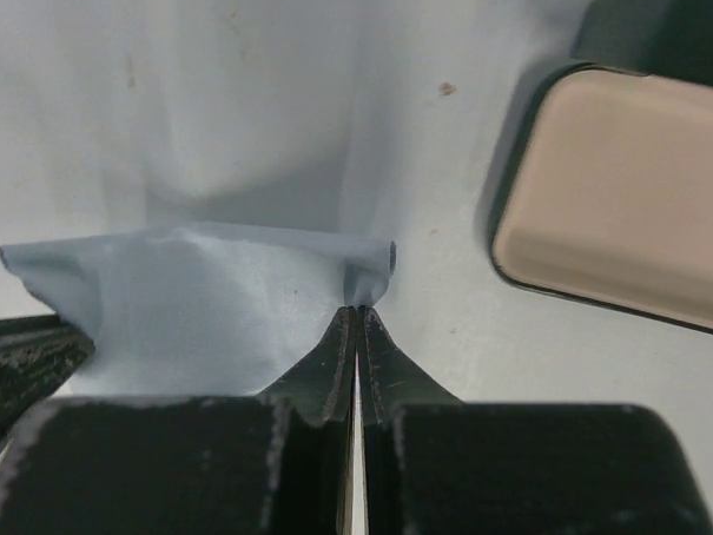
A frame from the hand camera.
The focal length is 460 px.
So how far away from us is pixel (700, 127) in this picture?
13.7 centimetres
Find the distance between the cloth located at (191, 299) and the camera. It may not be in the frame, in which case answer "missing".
16.0 centimetres
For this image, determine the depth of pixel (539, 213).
15.4 centimetres
